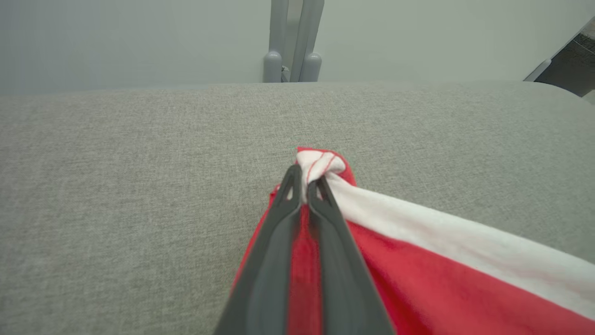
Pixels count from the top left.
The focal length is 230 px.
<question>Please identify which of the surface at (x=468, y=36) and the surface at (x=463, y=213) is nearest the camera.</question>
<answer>The surface at (x=463, y=213), it seems.</answer>
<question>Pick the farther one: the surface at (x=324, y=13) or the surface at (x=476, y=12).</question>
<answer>Farther: the surface at (x=476, y=12)</answer>
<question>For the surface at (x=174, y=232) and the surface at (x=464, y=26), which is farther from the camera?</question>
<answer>The surface at (x=464, y=26).</answer>
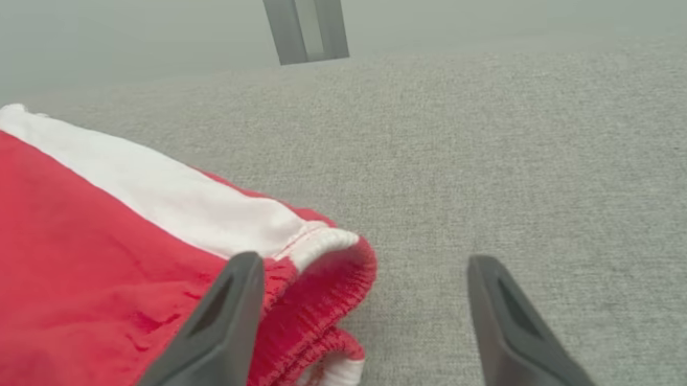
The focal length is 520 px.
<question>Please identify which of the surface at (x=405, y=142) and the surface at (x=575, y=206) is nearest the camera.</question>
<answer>The surface at (x=575, y=206), it seems.</answer>
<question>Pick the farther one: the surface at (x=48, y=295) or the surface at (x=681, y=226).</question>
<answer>Farther: the surface at (x=681, y=226)</answer>
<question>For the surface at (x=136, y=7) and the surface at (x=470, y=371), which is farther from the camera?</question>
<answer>The surface at (x=136, y=7).</answer>
